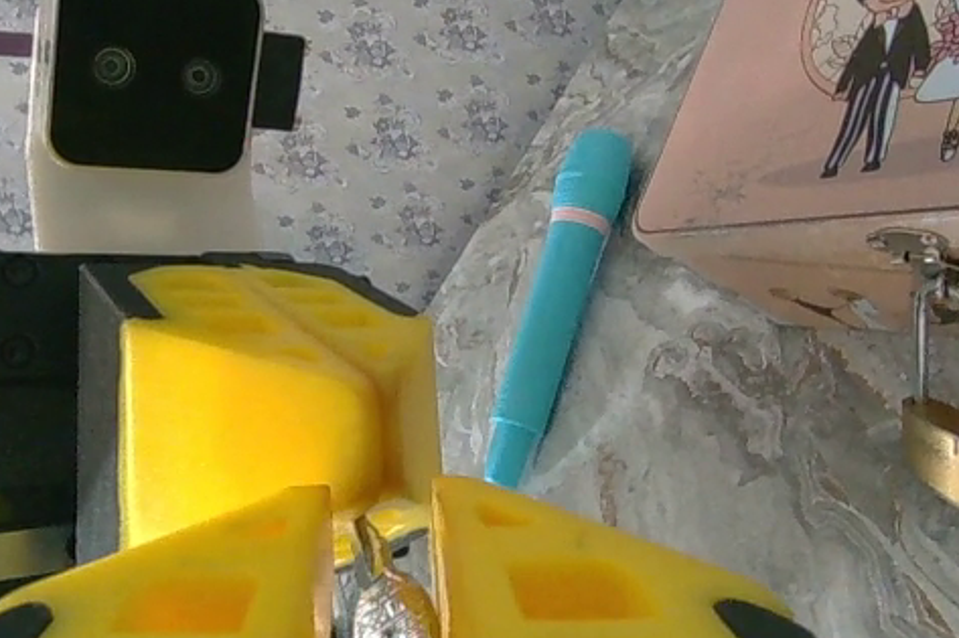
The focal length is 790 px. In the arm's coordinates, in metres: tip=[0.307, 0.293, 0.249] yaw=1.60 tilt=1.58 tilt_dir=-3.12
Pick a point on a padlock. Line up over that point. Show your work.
Padlock: pixel (953, 450)
Where the gripper would land: below the image
Gap right in the image ~ 0.025 m
Gap up in the image ~ 0.121 m
Image right, in the arm's axes = (cos(yaw), sin(yaw)) = (cos(1.60), sin(1.60)) = (-0.029, 1.000)
Image up, in the arm's axes = (-sin(yaw), cos(yaw)) = (-1.000, -0.029)
Move = gap right * image right + gap up * image up = 0.025 * (-0.029, 1.000) + 0.121 * (-1.000, -0.029) = (-0.122, 0.021) m
Target = tip + move = (0.307, 0.293) + (-0.122, 0.021) = (0.185, 0.314) m
Length of the move = sqrt((-0.122)**2 + 0.021**2) = 0.124 m
Lined up before moving (within 0.02 m)? 0.124 >= 0.02, so no
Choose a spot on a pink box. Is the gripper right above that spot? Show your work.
Pink box: pixel (828, 120)
Where the gripper would land: below the image
Gap right in the image ~ 0.081 m
Gap up in the image ~ 0.193 m
Image right, in the arm's axes = (cos(yaw), sin(yaw)) = (cos(1.60), sin(1.60)) = (-0.029, 1.000)
Image up, in the arm's axes = (-sin(yaw), cos(yaw)) = (-1.000, -0.029)
Move = gap right * image right + gap up * image up = 0.081 * (-0.029, 1.000) + 0.193 * (-1.000, -0.029) = (-0.195, 0.075) m
Target = tip + move = (0.307, 0.293) + (-0.195, 0.075) = (0.112, 0.368) m
Length of the move = sqrt((-0.195)**2 + 0.075**2) = 0.209 m
Lined up (within 0.02 m)? 0.209 >= 0.02, so no
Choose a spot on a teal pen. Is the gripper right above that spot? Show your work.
Teal pen: pixel (564, 302)
Where the gripper would land: below the image
Gap right in the image ~ -0.078 m
Gap up in the image ~ 0.348 m
Image right, in the arm's axes = (cos(yaw), sin(yaw)) = (cos(1.60), sin(1.60)) = (-0.029, 1.000)
Image up, in the arm's axes = (-sin(yaw), cos(yaw)) = (-1.000, -0.029)
Move = gap right * image right + gap up * image up = -0.078 * (-0.029, 1.000) + 0.348 * (-1.000, -0.029) = (-0.346, -0.088) m
Target = tip + move = (0.307, 0.293) + (-0.346, -0.088) = (-0.039, 0.205) m
Length of the move = sqrt((-0.346)**2 + (-0.088)**2) = 0.357 m
Lined up (within 0.02 m)? 0.357 >= 0.02, so no
